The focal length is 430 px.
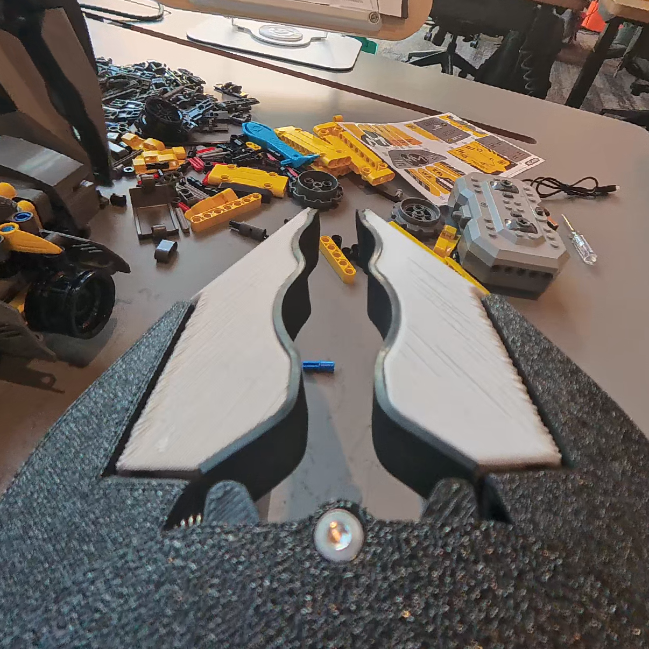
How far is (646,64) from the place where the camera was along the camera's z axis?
178.0 centimetres

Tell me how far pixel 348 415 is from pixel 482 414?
0.140 m

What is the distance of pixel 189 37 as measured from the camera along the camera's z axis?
0.522 meters

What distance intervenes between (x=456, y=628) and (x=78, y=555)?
0.045 m

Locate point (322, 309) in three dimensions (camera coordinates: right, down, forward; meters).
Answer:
(0.000, -0.010, 0.249)

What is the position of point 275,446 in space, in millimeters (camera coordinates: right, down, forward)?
(-7, 19, 73)

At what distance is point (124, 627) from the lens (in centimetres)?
5.1

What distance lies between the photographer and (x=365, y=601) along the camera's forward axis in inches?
2.02

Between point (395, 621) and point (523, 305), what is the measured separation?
25.7 centimetres

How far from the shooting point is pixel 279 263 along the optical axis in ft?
0.352

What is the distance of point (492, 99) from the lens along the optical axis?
53.0 centimetres

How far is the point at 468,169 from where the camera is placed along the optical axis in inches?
15.14

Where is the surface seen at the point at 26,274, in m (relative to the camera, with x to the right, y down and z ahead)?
(-0.121, -0.022, 0.182)

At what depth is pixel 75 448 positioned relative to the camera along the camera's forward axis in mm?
71

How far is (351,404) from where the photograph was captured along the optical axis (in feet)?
0.697
